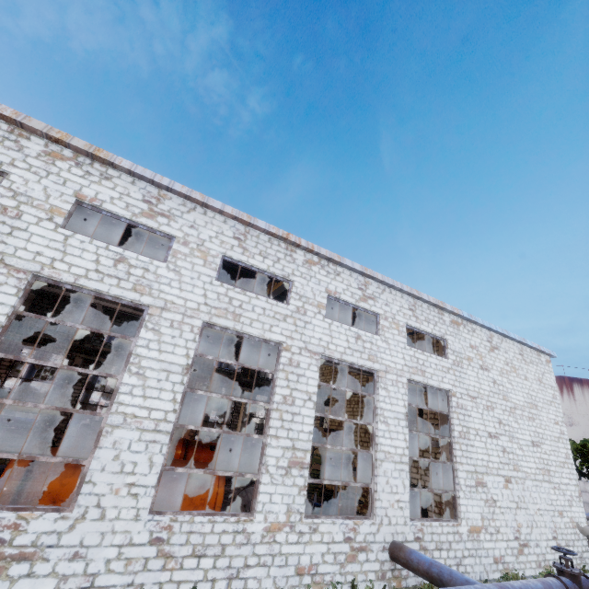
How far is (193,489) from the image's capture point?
10336 mm

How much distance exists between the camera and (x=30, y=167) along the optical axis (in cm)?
841

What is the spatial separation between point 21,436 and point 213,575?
66.4 feet

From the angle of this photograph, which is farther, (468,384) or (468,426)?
(468,384)

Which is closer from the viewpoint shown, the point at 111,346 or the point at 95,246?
the point at 95,246

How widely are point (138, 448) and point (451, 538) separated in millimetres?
12049

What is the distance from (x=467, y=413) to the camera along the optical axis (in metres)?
14.0

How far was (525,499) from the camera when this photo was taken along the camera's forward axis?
14102 millimetres

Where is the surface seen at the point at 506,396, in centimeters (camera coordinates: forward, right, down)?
(1594, 1148, 550)

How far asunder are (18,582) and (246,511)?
6.80 meters

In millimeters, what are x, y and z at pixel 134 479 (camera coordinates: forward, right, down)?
(7363, -3992, 4637)

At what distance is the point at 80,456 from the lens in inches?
377

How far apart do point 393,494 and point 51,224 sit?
14.1 meters

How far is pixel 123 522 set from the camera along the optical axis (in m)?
7.02

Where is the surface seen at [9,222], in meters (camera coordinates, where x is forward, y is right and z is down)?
(7.78, -7.52, -1.91)

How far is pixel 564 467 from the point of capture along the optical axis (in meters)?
16.5

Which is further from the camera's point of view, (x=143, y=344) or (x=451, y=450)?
(x=451, y=450)

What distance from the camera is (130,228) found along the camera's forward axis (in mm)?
12344

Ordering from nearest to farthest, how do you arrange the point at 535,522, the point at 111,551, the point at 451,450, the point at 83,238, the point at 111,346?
the point at 111,551 < the point at 83,238 < the point at 451,450 < the point at 535,522 < the point at 111,346

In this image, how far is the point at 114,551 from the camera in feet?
22.3

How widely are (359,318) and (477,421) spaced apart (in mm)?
8036

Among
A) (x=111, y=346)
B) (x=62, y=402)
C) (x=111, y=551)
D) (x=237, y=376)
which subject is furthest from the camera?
(x=237, y=376)

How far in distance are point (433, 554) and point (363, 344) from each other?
25.8ft
